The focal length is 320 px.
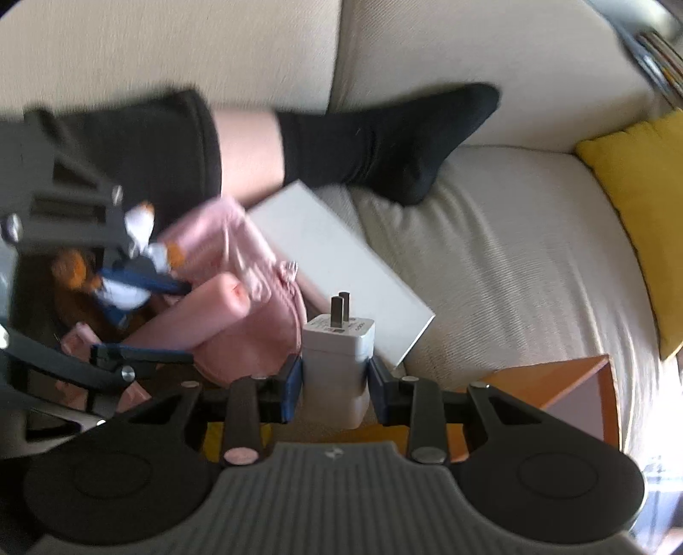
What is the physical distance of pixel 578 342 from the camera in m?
0.23

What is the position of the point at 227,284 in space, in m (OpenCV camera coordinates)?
(-0.056, -0.006, 0.146)

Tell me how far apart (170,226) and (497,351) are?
0.24 m

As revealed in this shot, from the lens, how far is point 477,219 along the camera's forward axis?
0.867 ft

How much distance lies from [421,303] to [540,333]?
4.62 inches

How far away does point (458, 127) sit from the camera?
0.24 meters

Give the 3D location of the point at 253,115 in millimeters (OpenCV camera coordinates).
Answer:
(-67, -136, 200)

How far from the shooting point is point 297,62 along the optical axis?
0.20m

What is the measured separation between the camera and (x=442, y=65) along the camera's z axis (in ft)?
0.72

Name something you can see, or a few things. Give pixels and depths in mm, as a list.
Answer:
- flat white box [341,268]: 199 mm
- pink pouch [239,265]: 160 mm
- charger plug [337,354]: 119 mm
- beige sofa [512,255]: 252 mm

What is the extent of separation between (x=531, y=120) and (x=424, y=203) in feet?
0.65

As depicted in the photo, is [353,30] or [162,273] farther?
[353,30]

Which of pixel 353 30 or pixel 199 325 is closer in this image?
pixel 199 325

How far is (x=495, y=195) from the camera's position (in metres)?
0.28

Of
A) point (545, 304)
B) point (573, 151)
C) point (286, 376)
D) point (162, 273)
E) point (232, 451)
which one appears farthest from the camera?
point (573, 151)

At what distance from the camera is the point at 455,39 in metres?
0.20

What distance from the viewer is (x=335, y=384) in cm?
12.3

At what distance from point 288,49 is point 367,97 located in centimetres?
8.4
